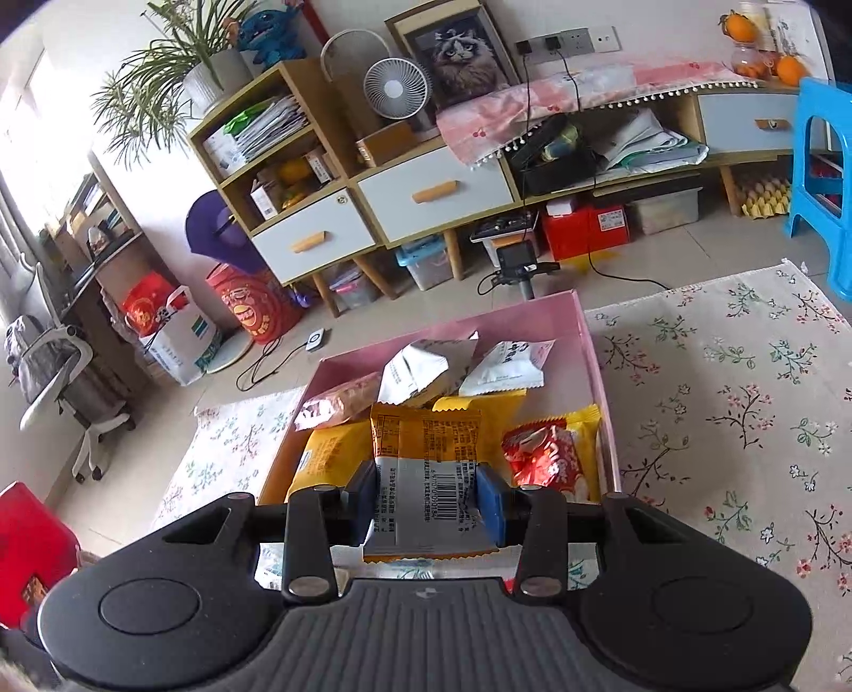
The floral cloth @ x=726, y=378 is fixed in place; which horizontal direction should the yellow chip packet @ x=333, y=455 be shifted to reach it?
=> right
In the robot's view, is the white packet @ x=427, y=368 narrower than 3 centimetres? Yes or no?
=> no
Horizontal direction for moving the yellow chip packet @ x=333, y=455 to the pink box @ x=572, y=371? (left/right)
=> right
